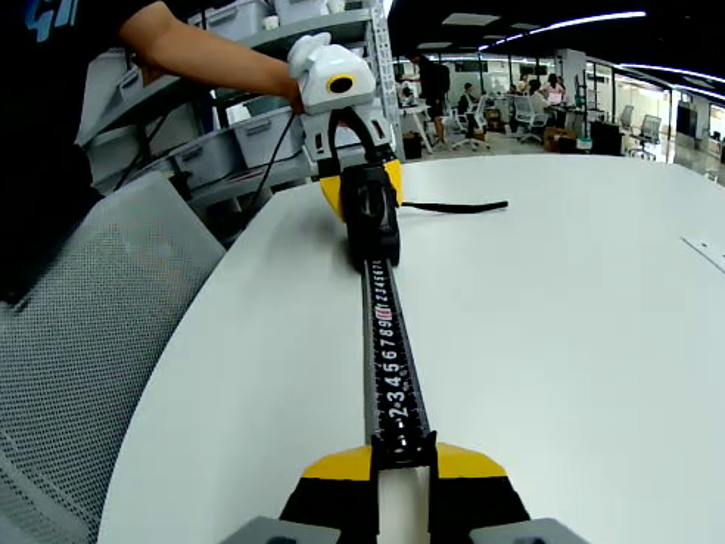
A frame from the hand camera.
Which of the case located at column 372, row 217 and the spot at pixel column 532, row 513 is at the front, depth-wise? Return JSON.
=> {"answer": "spot at pixel column 532, row 513"}
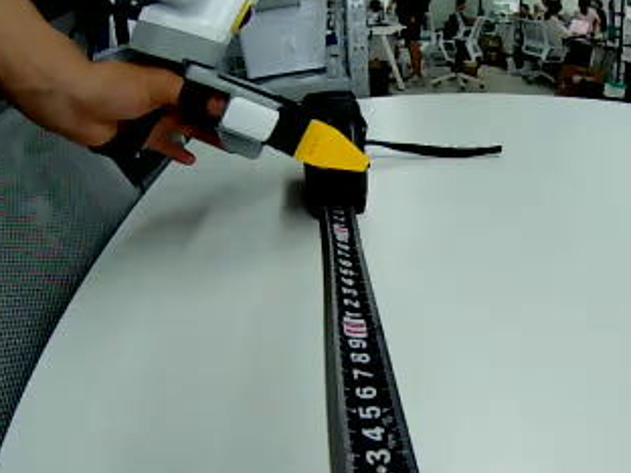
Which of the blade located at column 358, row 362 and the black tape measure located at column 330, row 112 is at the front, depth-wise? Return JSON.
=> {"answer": "blade"}
